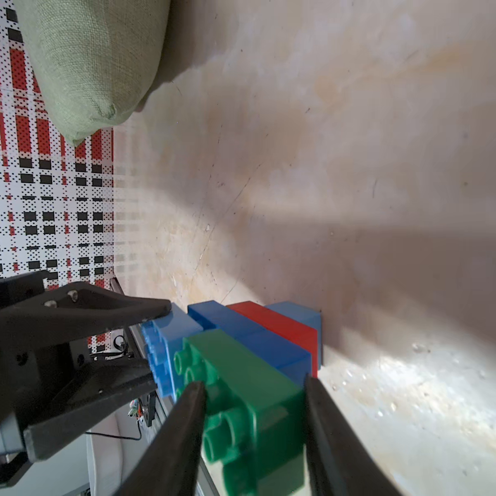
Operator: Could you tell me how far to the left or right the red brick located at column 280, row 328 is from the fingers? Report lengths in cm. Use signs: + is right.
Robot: +1.4
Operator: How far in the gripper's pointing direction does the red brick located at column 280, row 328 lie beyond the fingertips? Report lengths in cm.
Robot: 4.5
